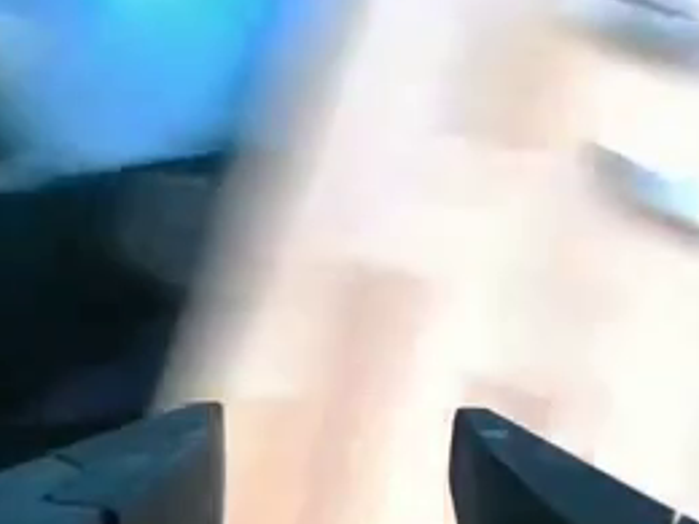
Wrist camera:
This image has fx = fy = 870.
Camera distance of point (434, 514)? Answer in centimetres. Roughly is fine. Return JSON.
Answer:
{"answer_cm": 33}
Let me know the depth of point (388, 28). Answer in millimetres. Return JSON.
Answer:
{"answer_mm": 500}
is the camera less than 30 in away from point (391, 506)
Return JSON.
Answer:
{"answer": true}
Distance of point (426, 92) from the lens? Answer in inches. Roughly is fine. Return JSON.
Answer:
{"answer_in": 18}
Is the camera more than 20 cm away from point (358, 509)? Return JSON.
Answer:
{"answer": true}
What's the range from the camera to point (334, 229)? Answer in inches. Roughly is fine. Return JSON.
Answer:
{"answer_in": 17}
